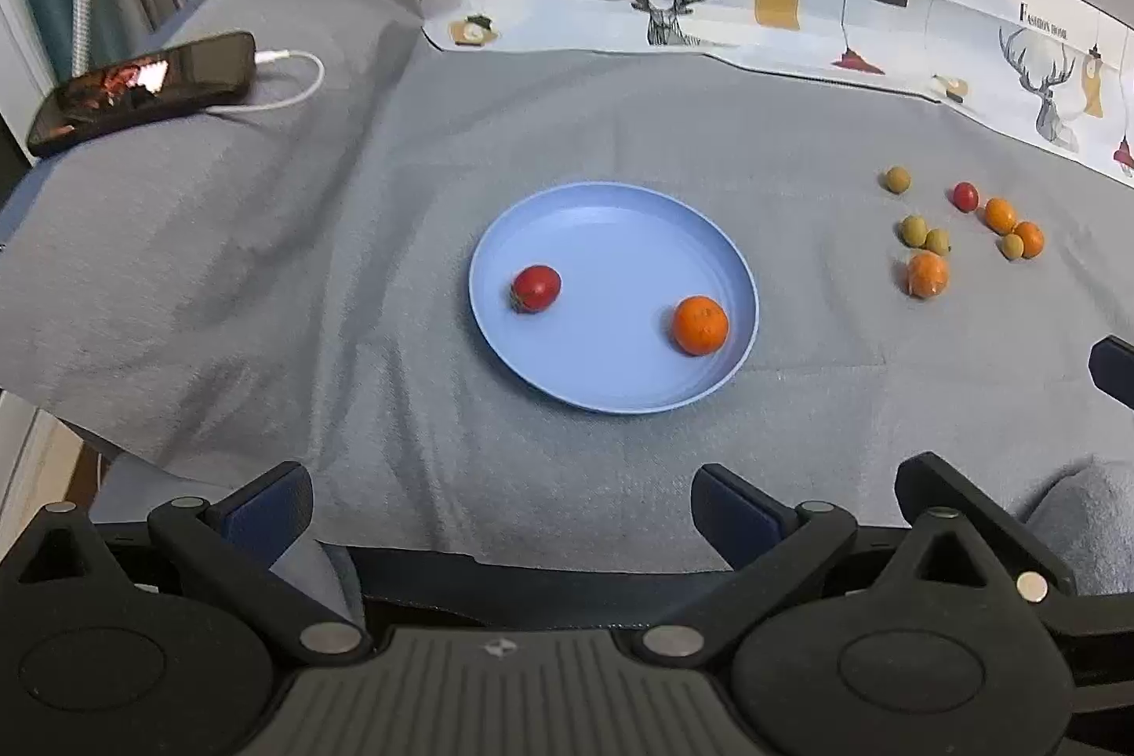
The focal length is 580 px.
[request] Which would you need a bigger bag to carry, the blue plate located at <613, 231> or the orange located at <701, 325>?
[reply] the blue plate
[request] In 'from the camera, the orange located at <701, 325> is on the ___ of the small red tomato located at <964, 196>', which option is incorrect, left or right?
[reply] right
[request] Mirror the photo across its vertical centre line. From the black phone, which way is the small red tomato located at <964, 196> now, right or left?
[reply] left
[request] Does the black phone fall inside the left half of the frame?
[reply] yes
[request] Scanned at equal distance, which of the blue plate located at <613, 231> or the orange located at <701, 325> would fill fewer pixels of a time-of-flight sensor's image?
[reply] the orange
